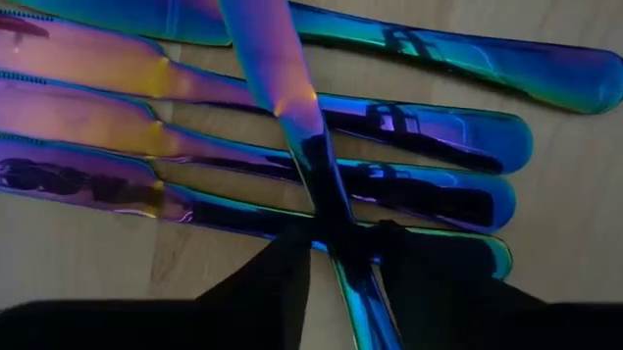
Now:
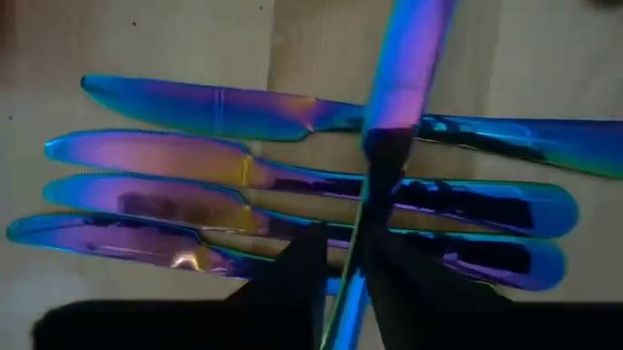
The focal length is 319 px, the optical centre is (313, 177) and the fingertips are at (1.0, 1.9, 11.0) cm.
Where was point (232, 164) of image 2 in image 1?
[143, 68]
